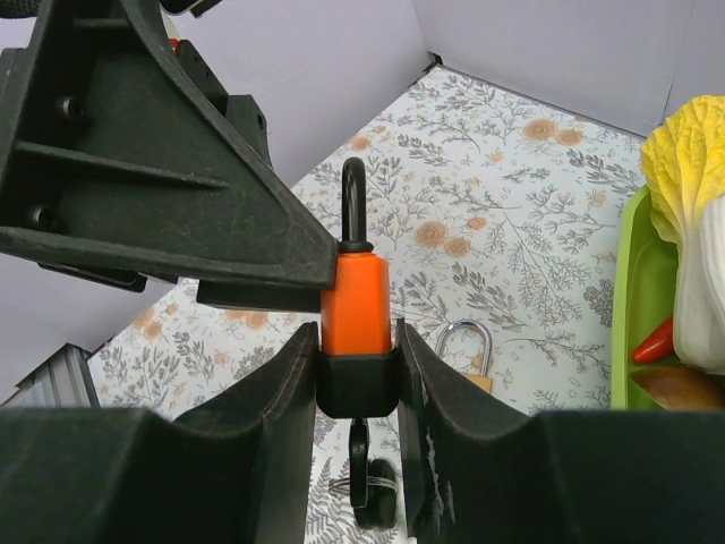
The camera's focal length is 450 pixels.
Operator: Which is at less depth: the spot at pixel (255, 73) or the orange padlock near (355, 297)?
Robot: Going with the orange padlock near (355, 297).
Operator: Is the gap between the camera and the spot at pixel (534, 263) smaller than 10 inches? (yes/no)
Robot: No
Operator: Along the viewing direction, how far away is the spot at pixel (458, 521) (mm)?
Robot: I'd estimate 61 millimeters.
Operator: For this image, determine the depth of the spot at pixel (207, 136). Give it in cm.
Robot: The spot at pixel (207, 136) sits about 11.8 centimeters away.
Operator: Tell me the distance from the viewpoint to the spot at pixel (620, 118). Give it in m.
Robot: Looks like 0.532 meters.
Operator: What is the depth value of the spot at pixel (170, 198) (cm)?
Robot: It's roughly 11.6 centimeters from the lens.
